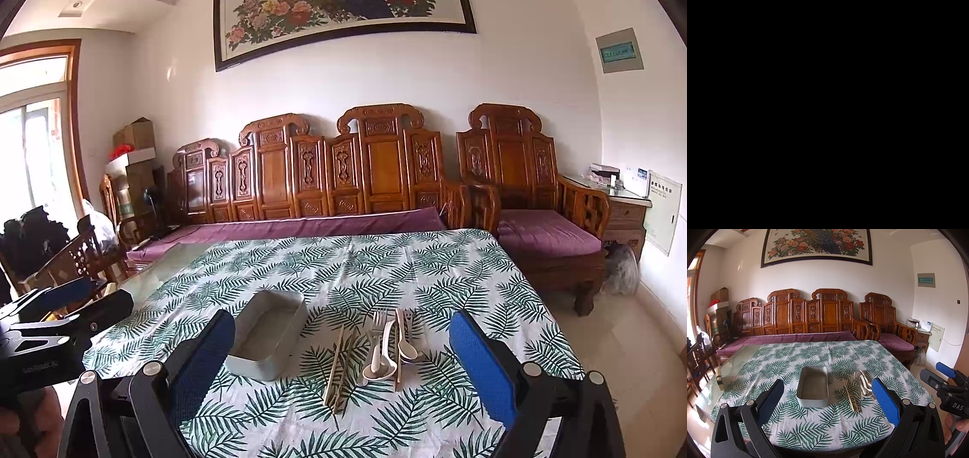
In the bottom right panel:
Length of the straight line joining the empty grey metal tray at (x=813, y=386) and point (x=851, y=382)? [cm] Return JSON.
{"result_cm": 18.5}
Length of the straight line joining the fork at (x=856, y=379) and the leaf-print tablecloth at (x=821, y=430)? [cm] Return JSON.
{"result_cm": 30.7}
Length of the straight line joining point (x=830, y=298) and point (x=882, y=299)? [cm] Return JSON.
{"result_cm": 85.3}
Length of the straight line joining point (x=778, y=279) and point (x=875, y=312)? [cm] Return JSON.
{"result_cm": 160.9}
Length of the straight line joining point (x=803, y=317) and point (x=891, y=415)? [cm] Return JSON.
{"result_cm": 156.0}
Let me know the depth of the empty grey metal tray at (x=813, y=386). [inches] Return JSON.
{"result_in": 18.7}
